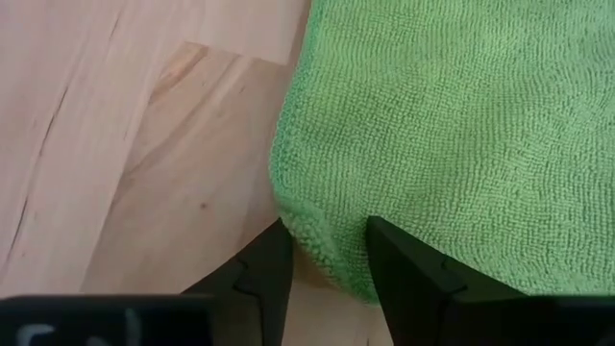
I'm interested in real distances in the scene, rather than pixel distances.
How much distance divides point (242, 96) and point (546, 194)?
12.3 centimetres

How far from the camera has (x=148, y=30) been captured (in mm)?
116

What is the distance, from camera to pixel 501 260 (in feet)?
0.37

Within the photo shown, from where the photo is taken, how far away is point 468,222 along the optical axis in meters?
0.11

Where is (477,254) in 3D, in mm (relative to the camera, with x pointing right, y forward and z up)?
(62, 113, -29)

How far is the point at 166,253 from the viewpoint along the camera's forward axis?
0.10 metres

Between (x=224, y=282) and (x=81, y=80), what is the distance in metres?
0.10

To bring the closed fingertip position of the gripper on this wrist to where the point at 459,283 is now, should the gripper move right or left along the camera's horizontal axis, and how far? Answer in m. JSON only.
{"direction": "right", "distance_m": 0.021}

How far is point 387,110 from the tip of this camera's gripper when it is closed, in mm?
49

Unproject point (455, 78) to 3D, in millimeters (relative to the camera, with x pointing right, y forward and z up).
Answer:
(61, 127, 39)

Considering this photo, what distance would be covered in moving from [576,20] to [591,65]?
0.86 inches

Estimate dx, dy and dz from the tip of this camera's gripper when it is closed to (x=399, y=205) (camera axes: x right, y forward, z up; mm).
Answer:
(24, 4, 7)

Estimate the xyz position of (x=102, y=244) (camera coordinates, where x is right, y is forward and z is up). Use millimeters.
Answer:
(-66, 100, -23)

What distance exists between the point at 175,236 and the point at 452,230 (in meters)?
0.10

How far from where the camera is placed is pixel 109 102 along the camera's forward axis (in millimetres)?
109

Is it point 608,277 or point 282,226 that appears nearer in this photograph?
point 282,226

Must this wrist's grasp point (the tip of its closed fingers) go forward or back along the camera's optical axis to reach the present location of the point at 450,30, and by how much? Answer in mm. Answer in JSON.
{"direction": "forward", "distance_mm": 21}

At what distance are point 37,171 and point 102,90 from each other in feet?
0.11

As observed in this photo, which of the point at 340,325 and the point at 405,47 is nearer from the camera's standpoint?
the point at 340,325

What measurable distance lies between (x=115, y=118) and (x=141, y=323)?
0.307 feet

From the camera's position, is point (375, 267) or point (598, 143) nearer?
point (375, 267)

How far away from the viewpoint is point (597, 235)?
119 mm

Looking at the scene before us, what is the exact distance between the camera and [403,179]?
0.12 meters

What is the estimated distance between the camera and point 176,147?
0.11 meters

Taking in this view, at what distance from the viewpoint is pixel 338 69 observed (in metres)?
0.12
